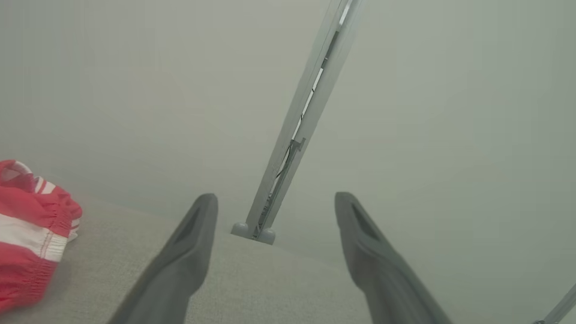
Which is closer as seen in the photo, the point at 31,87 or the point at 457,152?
the point at 31,87

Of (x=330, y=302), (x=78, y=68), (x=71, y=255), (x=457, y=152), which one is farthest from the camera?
(x=457, y=152)

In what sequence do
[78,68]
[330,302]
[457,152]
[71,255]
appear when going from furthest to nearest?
1. [457,152]
2. [78,68]
3. [330,302]
4. [71,255]

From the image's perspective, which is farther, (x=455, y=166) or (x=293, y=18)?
(x=455, y=166)

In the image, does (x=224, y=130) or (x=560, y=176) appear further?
(x=560, y=176)

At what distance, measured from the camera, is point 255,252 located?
0.435 m

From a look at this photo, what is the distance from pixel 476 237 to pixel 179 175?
0.824 meters

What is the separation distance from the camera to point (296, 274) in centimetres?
42.1

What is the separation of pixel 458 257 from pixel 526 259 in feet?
0.750

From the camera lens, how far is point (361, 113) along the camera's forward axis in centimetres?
69.1

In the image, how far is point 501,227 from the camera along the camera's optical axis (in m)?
0.822

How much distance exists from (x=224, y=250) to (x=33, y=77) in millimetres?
556

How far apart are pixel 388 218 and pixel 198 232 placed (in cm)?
76.7

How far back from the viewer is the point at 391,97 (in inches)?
27.00

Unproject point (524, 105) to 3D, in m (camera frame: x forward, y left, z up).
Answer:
(0.720, -0.573, 0.138)

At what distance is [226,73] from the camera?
24.71 inches

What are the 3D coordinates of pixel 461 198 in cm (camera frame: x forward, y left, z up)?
(78.3, -46.1, -9.7)

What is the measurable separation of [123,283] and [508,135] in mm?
872

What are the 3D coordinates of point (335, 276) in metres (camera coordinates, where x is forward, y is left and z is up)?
(0.463, -0.076, -0.184)

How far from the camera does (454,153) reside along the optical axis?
74.3 centimetres

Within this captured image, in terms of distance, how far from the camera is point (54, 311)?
0.753 ft

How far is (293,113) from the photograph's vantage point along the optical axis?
2.203 ft

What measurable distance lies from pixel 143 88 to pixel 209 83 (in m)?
0.138
